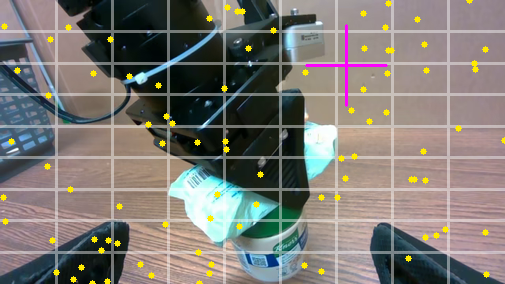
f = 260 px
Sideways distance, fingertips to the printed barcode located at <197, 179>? left: 31 millimetres
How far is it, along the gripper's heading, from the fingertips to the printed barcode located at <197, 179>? 56 millimetres
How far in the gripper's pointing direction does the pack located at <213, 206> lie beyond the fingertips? 40 millimetres
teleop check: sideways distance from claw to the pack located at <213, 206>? left: 20 millimetres
